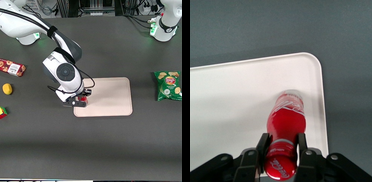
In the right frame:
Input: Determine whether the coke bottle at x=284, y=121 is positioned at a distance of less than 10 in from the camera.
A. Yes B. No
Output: A. Yes
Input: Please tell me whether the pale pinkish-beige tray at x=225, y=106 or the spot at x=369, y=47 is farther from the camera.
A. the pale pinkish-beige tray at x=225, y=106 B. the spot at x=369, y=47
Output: A. the pale pinkish-beige tray at x=225, y=106
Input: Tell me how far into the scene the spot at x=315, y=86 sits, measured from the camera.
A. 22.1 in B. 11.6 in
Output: B. 11.6 in
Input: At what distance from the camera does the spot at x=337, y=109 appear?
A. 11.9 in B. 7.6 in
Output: A. 11.9 in
